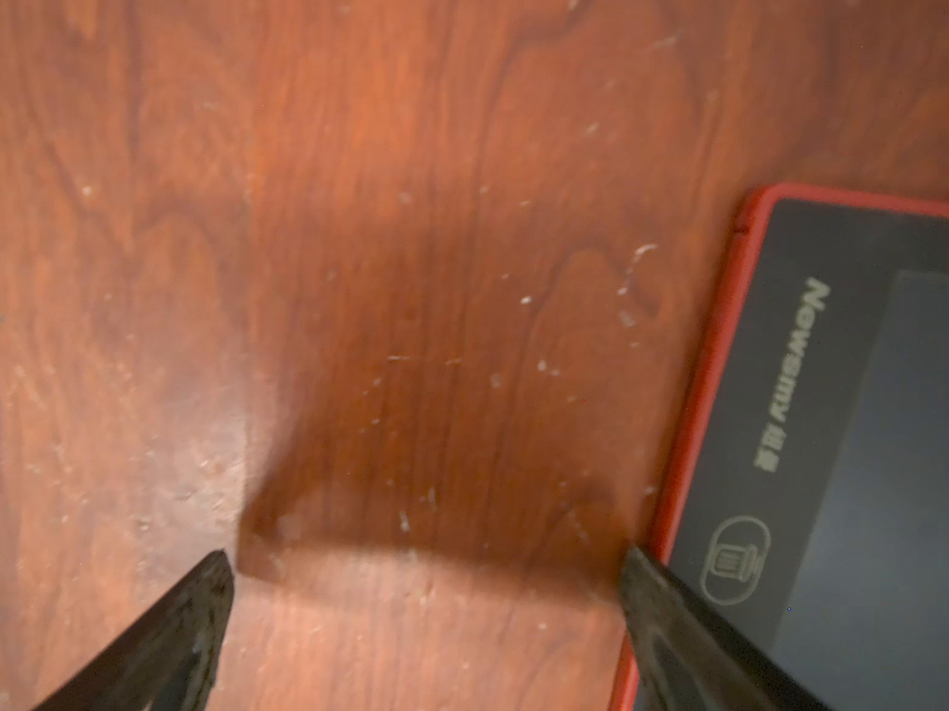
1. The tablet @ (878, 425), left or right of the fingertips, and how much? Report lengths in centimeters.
right by 9.2
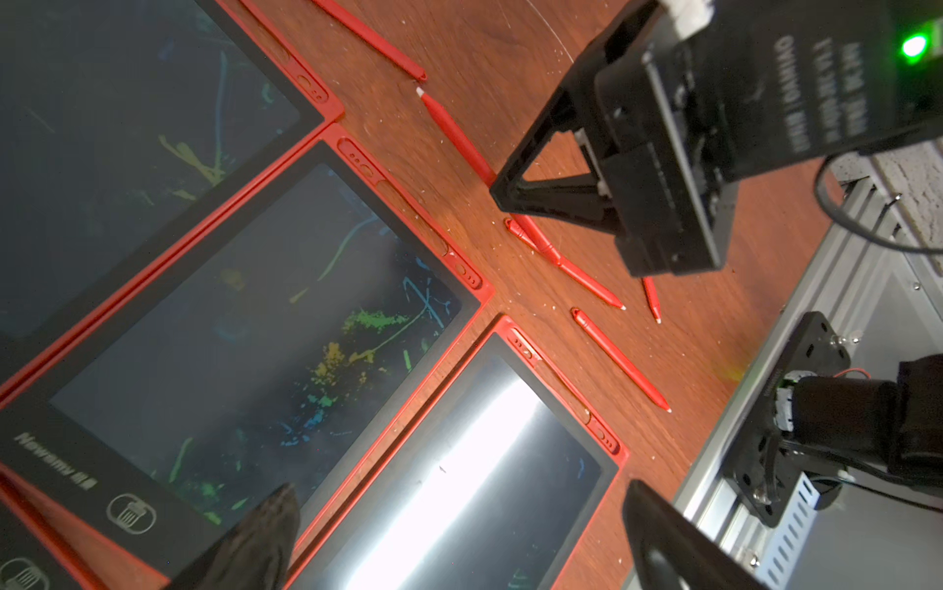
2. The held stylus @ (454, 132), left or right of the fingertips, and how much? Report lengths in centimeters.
left by 0.7
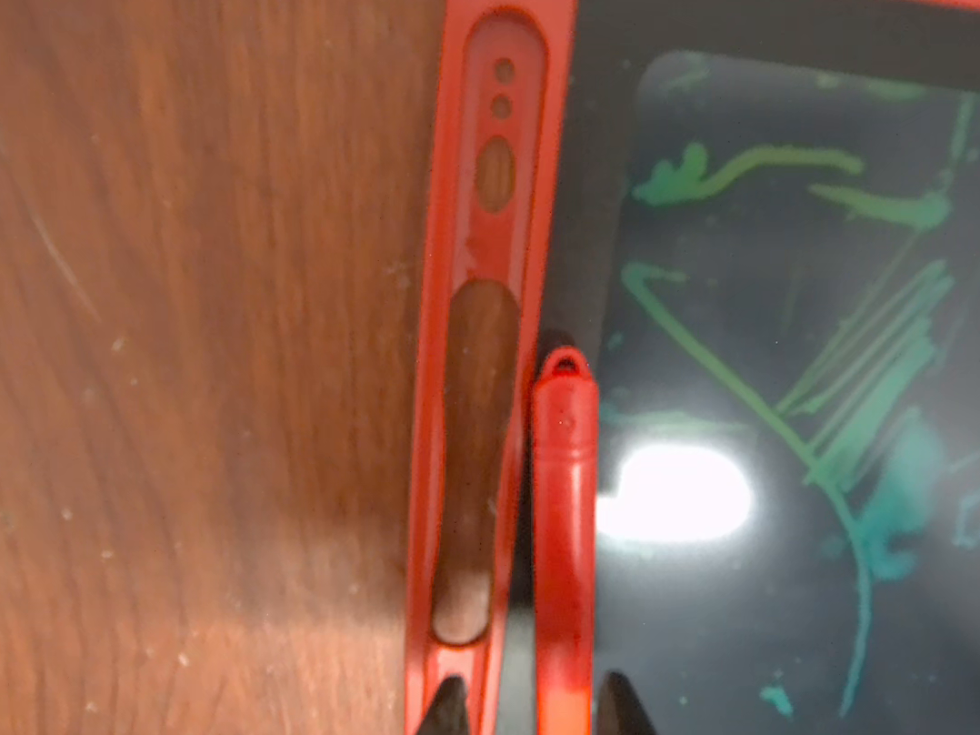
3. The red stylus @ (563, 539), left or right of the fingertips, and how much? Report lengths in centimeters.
right by 0.3
